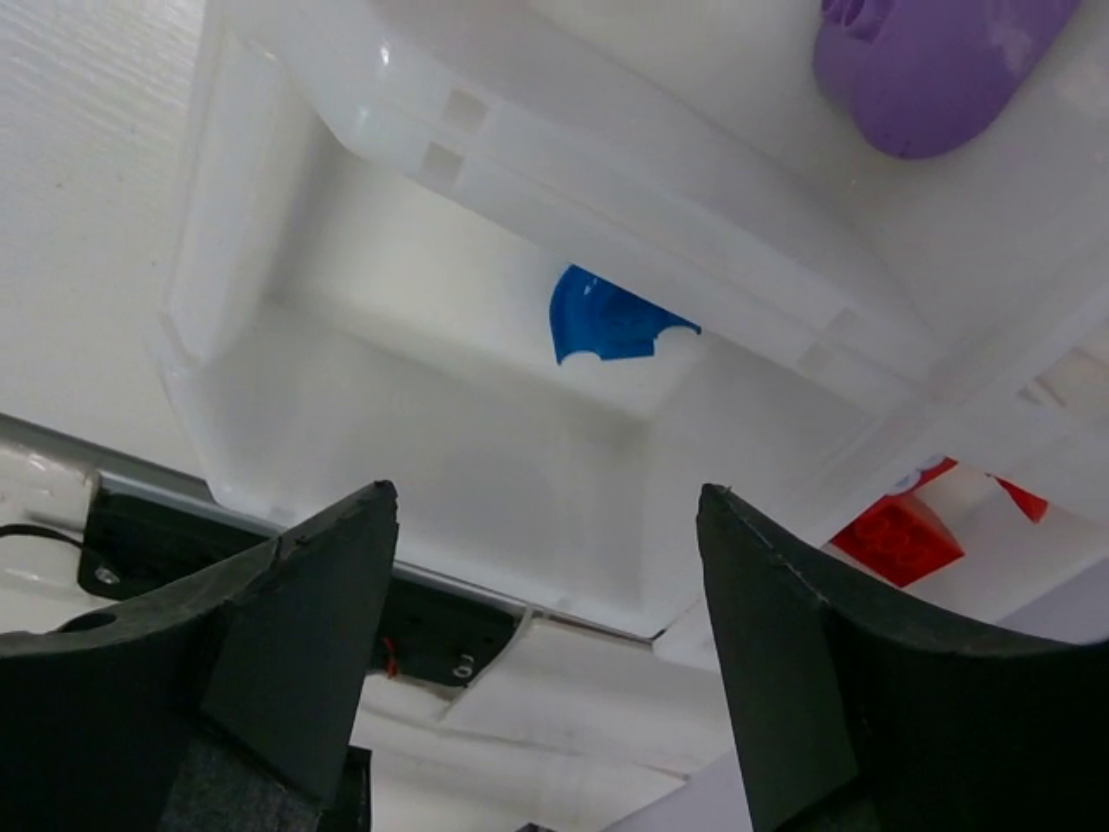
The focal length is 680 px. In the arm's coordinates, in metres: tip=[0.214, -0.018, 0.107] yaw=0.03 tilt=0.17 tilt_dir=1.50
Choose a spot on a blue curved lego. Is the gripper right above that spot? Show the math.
Blue curved lego: pixel (602, 319)
Going straight down, the gripper lands at: (549, 277)
Offset right in the picture ≈ 0.017 m
Offset up in the picture ≈ -0.006 m
Picture right, in the arm's axes = (cos(yaw), sin(yaw)) = (cos(0.03), sin(0.03)) = (1.000, 0.030)
Picture up, in the arm's axes = (-sin(yaw), cos(yaw)) = (-0.030, 1.000)
Move = offset right × picture right + offset up × picture up = 0.017 × (1.000, 0.030) + (-0.006) × (-0.030, 1.000) = (0.017, -0.005) m
Goal = tip + move = (0.214, -0.018) + (0.017, -0.005) = (0.231, -0.023) m
Distance to move = √(0.017² + (-0.005)²) = 0.018 m
Lined up (within 0.02 m)? 0.018 < 0.02, so yes
